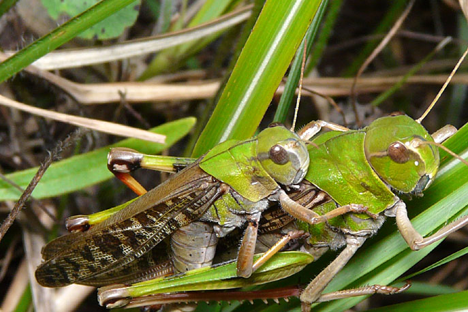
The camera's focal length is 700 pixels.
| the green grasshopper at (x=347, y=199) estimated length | 5.4 centimeters |
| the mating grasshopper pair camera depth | 10.2 centimeters |
